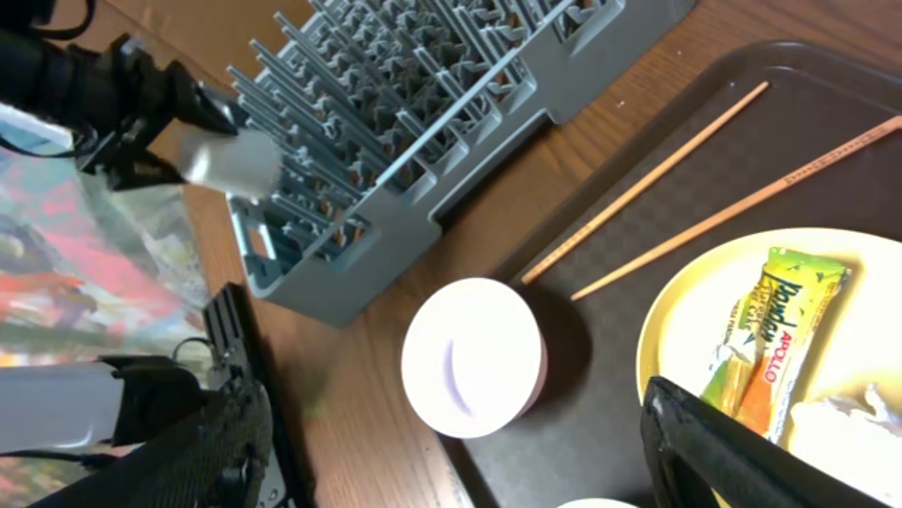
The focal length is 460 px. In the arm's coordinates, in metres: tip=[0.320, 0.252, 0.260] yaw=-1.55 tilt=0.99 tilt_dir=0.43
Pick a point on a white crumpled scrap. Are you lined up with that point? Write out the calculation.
White crumpled scrap: at (846, 422)
Where the gripper would land if lowered vertically: (658, 456)
Offset right in the image: about 0.096 m
Offset up in the image: about 0.014 m
Image right, in the arm's axes = (cos(yaw), sin(yaw)) = (cos(-1.55), sin(-1.55)) = (0.021, -1.000)
Image up, in the arm's axes = (-sin(yaw), cos(yaw)) = (1.000, 0.021)
Move = offset right * image right + offset up * image up = 0.096 * (0.021, -1.000) + 0.014 * (1.000, 0.021) = (0.016, -0.096) m
Goal = tip + move = (0.320, 0.252) + (0.016, -0.096) = (0.336, 0.156) m
Distance to move = sqrt(0.016^2 + (-0.096)^2) = 0.097 m
Lined up (within 0.02 m)? 0.097 >= 0.02, so no
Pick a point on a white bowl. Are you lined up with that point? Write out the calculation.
White bowl: at (472, 357)
Where the gripper would land if lowered vertically: (658, 456)
Offset right in the image: about -0.133 m
Offset up in the image: about 0.079 m
Image right, in the arm's axes = (cos(yaw), sin(yaw)) = (cos(-1.55), sin(-1.55)) = (0.021, -1.000)
Image up, in the arm's axes = (-sin(yaw), cos(yaw)) = (1.000, 0.021)
Move = offset right * image right + offset up * image up = -0.133 * (0.021, -1.000) + 0.079 * (1.000, 0.021) = (0.076, 0.135) m
Goal = tip + move = (0.320, 0.252) + (0.076, 0.135) = (0.396, 0.387) m
Distance to move = sqrt(0.076^2 + 0.135^2) = 0.155 m
Lined up (within 0.02 m)? 0.155 >= 0.02, so no
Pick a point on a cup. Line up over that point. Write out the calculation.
Cup: at (231, 161)
Where the gripper would land if lowered vertically: (658, 456)
Offset right in the image: about -0.292 m
Offset up in the image: about 0.242 m
Image right, in the arm's axes = (cos(yaw), sin(yaw)) = (cos(-1.55), sin(-1.55)) = (0.021, -1.000)
Image up, in the arm's axes = (-sin(yaw), cos(yaw)) = (1.000, 0.021)
Move = offset right * image right + offset up * image up = -0.292 * (0.021, -1.000) + 0.242 * (1.000, 0.021) = (0.236, 0.297) m
Goal = tip + move = (0.320, 0.252) + (0.236, 0.297) = (0.556, 0.549) m
Distance to move = sqrt(0.236^2 + 0.297^2) = 0.379 m
Lined up before the move (within 0.02 m)? 0.379 >= 0.02, so no
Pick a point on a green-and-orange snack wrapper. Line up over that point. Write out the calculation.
Green-and-orange snack wrapper: at (775, 332)
Where the gripper would land if lowered vertically: (658, 456)
Offset right in the image: about 0.081 m
Offset up in the image: about 0.068 m
Image right, in the arm's axes = (cos(yaw), sin(yaw)) = (cos(-1.55), sin(-1.55)) = (0.021, -1.000)
Image up, in the arm's axes = (-sin(yaw), cos(yaw)) = (1.000, 0.021)
Move = offset right * image right + offset up * image up = 0.081 * (0.021, -1.000) + 0.068 * (1.000, 0.021) = (0.070, -0.080) m
Goal = tip + move = (0.320, 0.252) + (0.070, -0.080) = (0.390, 0.172) m
Distance to move = sqrt(0.070^2 + (-0.080)^2) = 0.106 m
Lined up before the move (within 0.02 m)? 0.106 >= 0.02, so no
